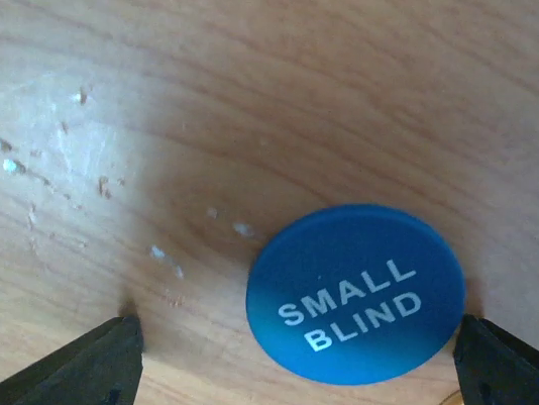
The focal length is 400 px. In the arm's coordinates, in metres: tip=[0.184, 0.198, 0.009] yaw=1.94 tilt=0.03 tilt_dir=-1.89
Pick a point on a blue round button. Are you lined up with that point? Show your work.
Blue round button: pixel (355, 294)
Where the gripper would land: (299, 339)
Gap right in the image ≈ 0.012 m
Gap up in the image ≈ 0.016 m
Image right, in the arm's axes = (cos(yaw), sin(yaw)) = (cos(1.94), sin(1.94)) = (-0.361, 0.933)
Image up, in the arm's axes = (-sin(yaw), cos(yaw)) = (-0.933, -0.361)
Move = gap right * image right + gap up * image up = 0.012 * (-0.361, 0.933) + 0.016 * (-0.933, -0.361) = (-0.019, 0.005) m
Goal = tip + move = (0.184, 0.198) + (-0.019, 0.005) = (0.165, 0.203) m
Distance to move = sqrt((-0.019)^2 + 0.005^2) = 0.01965 m
Lined up (within 0.02 m)? 0.01965 < 0.02, so yes
